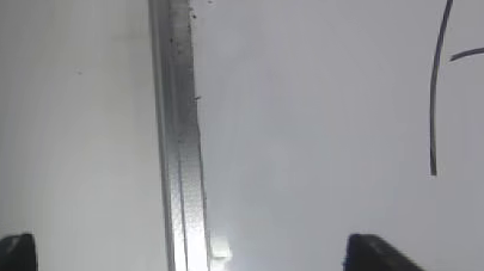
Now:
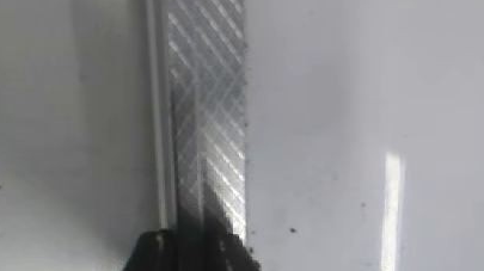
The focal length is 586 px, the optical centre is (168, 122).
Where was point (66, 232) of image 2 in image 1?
[116, 12]
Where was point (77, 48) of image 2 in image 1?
out of view
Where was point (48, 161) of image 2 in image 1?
out of view
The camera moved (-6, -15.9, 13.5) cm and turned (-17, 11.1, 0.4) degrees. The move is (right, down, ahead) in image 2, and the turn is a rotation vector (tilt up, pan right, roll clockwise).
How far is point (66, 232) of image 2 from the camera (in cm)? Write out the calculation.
Same point in image 1: (116, 12)
Lens distortion: small
Without the rotation = (116, 12) rotated by (17, -11.1, -0.4) degrees = (-17, -193)
Shift in y = -193 - 232 = -425 px
Pixels from centre = -193 - 122 = -315 px
Depth = (focal length · move down - pixels from centre · move ahead) / shift = (586 · (-15.9) - (-315) · 13.5) / (-425) = (-9317.4 - (-4252.5)) / (-425) = -5064.9 / (-425) = 11.9 cm
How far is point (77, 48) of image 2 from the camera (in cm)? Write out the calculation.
Same point in image 1: out of view, so can't triangulate
Depth by eye ≈ 11.0 cm
